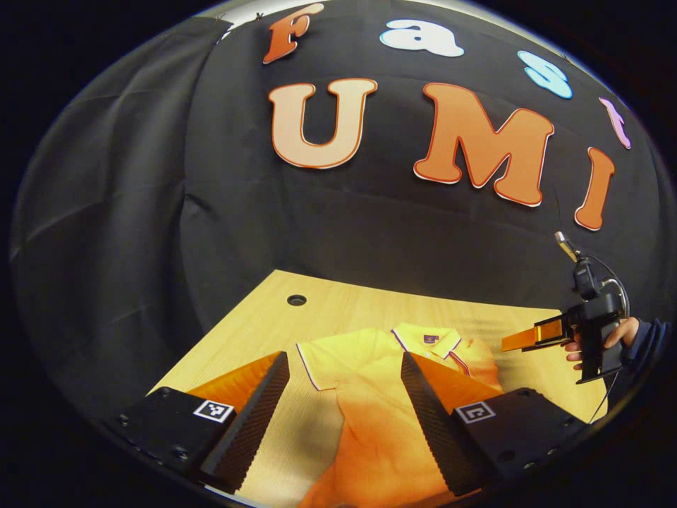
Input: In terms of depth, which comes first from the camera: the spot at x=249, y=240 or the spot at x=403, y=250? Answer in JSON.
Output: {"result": "spot at x=403, y=250"}
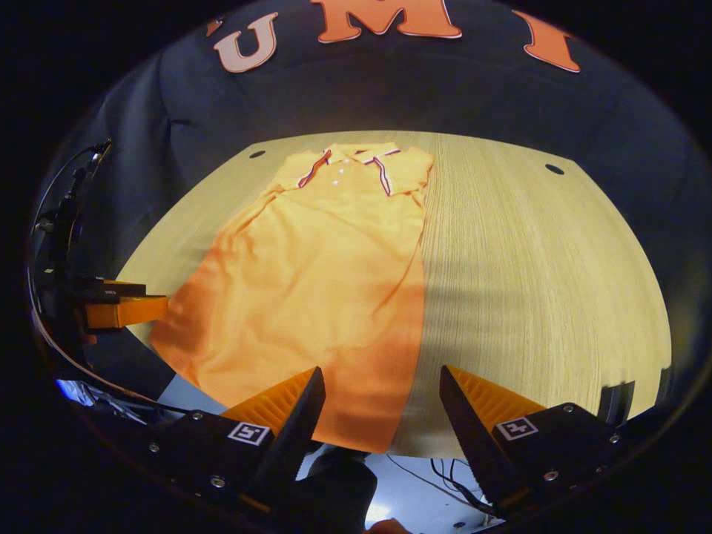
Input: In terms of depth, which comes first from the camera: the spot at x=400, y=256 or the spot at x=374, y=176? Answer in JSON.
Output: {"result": "spot at x=400, y=256"}
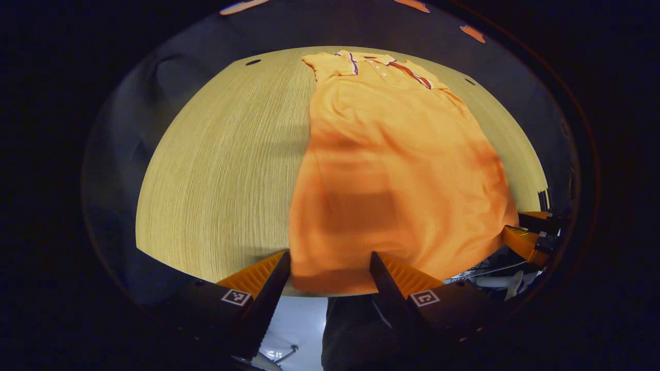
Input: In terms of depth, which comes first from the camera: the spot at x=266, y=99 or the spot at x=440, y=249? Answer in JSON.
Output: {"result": "spot at x=440, y=249"}
